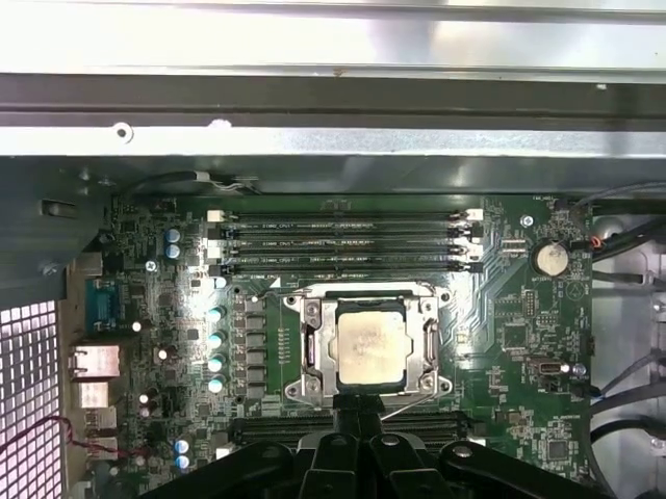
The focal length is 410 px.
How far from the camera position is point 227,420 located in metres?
0.251

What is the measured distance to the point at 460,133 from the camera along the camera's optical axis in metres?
0.102

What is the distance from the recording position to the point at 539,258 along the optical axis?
0.253 meters

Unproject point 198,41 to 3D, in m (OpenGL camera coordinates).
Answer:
(-0.089, 0.142, -0.270)

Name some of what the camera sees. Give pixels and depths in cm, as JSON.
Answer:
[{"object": "cpu", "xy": [372, 347], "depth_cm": 24.6}]

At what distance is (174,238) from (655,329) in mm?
321

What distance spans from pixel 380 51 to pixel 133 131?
8.93 inches

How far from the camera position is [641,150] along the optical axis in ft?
0.346

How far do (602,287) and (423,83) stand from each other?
0.819ft

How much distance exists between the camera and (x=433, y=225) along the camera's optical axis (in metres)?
0.252

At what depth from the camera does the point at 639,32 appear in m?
0.283

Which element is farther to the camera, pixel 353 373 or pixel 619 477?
pixel 619 477

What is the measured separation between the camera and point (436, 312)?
252 millimetres

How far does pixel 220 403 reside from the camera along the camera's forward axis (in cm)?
25.1

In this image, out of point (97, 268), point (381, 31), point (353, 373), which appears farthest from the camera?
point (381, 31)

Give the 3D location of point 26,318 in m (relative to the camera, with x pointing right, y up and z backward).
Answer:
(-0.140, -0.029, -0.186)

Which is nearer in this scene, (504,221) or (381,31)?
(504,221)

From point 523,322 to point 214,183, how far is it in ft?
0.673
